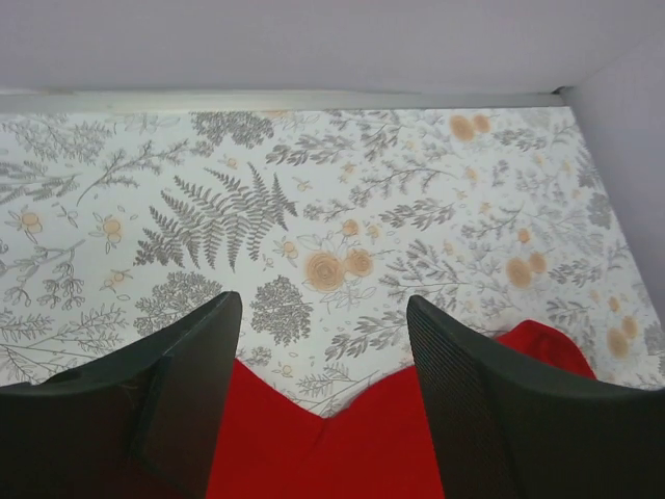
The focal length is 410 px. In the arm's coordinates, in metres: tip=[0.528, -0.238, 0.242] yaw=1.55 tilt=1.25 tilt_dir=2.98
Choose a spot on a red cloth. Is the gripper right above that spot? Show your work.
Red cloth: at (277, 451)
Spot straight below the gripper: (216, 356)
Offset right in the picture ≈ 0.056 m
Offset up in the picture ≈ -0.075 m
Picture right, in the arm's axes = (cos(yaw), sin(yaw)) = (cos(1.55), sin(1.55)) = (0.021, 1.000)
Picture up, in the arm's axes = (-sin(yaw), cos(yaw)) = (-1.000, 0.021)
Move = offset right × picture right + offset up × picture up = 0.056 × (0.021, 1.000) + (-0.075) × (-1.000, 0.021) = (0.076, 0.054) m
Target = tip + move = (0.528, -0.238) + (0.076, 0.054) = (0.604, -0.184) m
Distance to move = √(0.076² + 0.054²) = 0.093 m
Lined up (within 0.02 m)? 0.093 ≥ 0.02, so no
